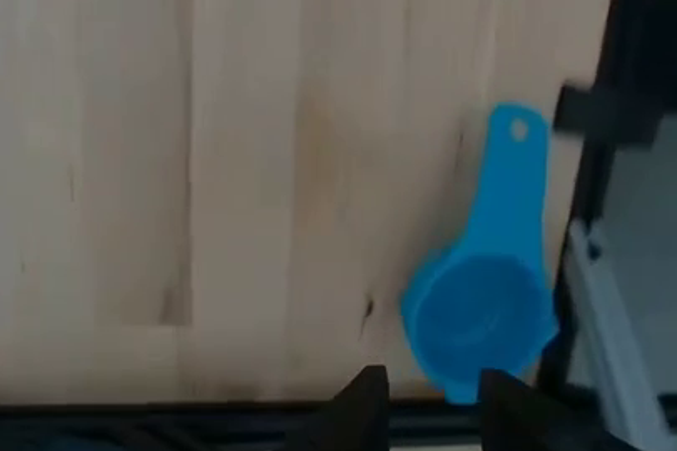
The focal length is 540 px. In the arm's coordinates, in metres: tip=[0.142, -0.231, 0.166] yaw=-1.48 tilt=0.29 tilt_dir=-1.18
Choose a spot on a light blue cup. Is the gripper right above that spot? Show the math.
Light blue cup: pixel (478, 311)
Where the gripper would land: (318, 251)
Gap right in the picture ≈ 0.076 m
Gap up in the picture ≈ -0.030 m
Picture right, in the arm's axes = (cos(yaw), sin(yaw)) = (cos(-1.48), sin(-1.48)) = (0.091, -0.996)
Picture up, in the arm's axes = (-sin(yaw), cos(yaw)) = (0.996, 0.091)
Move = gap right · picture right + gap up · picture up = 0.076 · (0.091, -0.996) + (-0.030) · (0.996, 0.091) = (-0.023, -0.078) m
Goal = tip + move = (0.142, -0.231) + (-0.023, -0.078) = (0.119, -0.309) m
Distance to move = √((-0.023)² + (-0.078)²) = 0.081 m
Lined up (within 0.02 m)? 0.081 ≥ 0.02, so no
